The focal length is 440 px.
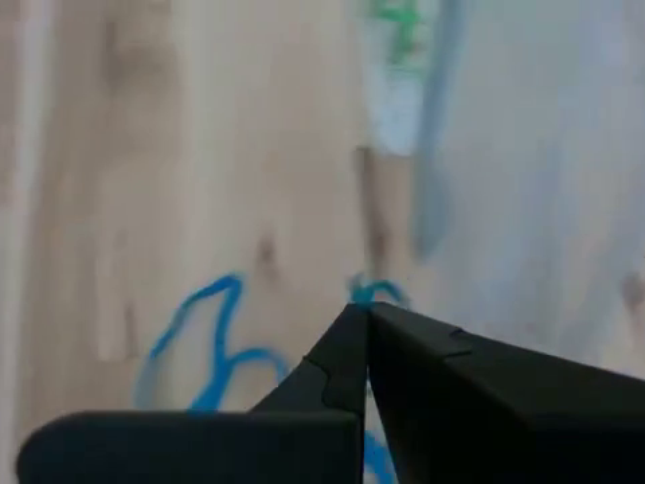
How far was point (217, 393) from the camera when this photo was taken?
0.670 feet

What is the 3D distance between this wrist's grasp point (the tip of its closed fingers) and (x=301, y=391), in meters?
0.047

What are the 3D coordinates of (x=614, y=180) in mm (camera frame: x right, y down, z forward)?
(159, -33, 234)

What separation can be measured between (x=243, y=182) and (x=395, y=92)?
9.7cm

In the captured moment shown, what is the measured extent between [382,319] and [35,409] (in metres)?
0.191

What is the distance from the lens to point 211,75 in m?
0.240

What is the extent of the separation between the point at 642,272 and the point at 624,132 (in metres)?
0.079

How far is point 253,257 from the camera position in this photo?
0.219m

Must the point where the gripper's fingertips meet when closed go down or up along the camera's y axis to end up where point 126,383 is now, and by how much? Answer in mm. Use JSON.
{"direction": "down", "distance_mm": 48}

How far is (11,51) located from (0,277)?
12.6cm

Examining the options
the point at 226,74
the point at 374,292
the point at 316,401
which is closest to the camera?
the point at 316,401

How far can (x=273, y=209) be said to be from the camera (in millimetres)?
225

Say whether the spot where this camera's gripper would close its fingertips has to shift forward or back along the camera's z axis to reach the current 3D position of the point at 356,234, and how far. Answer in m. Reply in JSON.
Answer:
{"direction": "forward", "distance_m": 0.114}

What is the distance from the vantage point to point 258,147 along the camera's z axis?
232 millimetres

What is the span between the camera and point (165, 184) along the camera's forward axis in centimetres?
22.5

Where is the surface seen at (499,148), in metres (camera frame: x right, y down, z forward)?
(0.096, -0.051, 0.236)

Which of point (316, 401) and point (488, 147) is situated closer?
point (316, 401)

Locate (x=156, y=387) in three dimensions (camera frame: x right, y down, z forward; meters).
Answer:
(-0.078, 0.069, 0.204)

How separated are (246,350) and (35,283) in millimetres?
109

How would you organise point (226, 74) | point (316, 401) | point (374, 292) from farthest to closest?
1. point (226, 74)
2. point (374, 292)
3. point (316, 401)

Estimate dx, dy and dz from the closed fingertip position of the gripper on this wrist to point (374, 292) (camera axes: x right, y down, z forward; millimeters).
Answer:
(15, 6, 108)

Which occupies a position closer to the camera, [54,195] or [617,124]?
[54,195]

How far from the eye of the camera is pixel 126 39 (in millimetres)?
243

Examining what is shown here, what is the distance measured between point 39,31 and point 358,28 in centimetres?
17.9

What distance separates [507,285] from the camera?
0.220m

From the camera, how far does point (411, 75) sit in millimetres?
243
